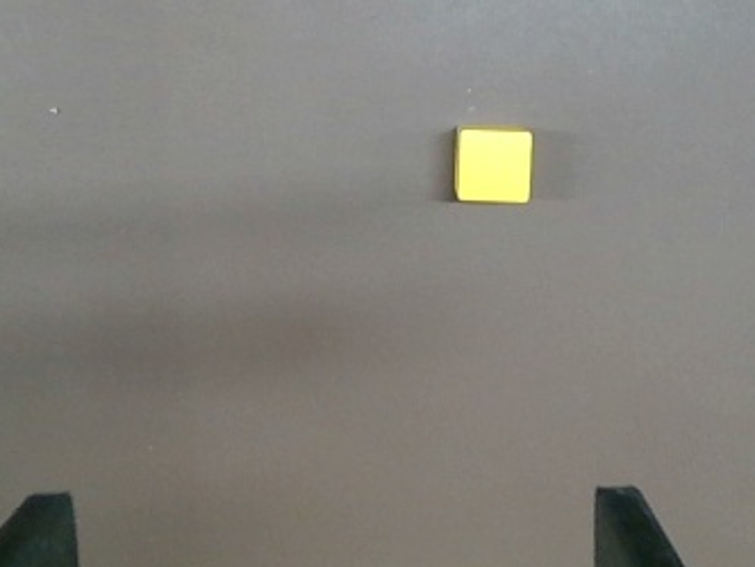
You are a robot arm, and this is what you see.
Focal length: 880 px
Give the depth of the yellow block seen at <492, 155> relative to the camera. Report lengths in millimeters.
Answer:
633 mm.
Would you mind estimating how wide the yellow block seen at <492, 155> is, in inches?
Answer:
Best guess: 2.1 in.
